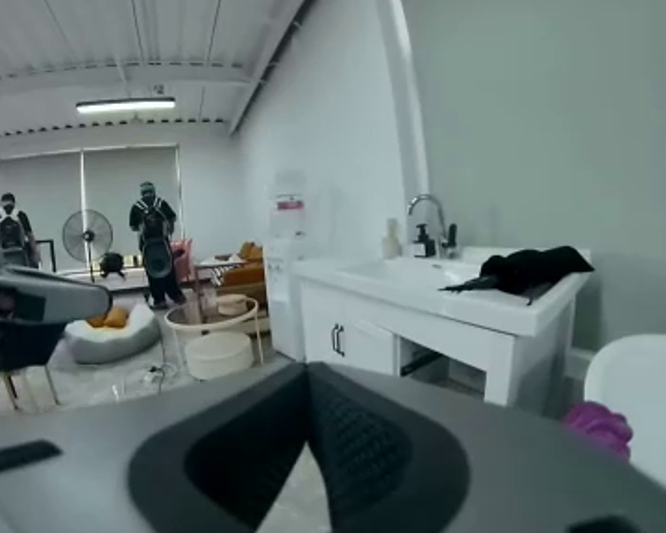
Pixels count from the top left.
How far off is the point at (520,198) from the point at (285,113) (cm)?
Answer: 223.7cm
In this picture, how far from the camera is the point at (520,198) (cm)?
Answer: 97.0cm
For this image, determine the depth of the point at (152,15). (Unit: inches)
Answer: 58.9in
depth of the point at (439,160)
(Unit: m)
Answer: 1.265m
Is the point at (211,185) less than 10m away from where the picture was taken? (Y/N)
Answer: Y
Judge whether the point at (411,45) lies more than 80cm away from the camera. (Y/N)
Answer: Y
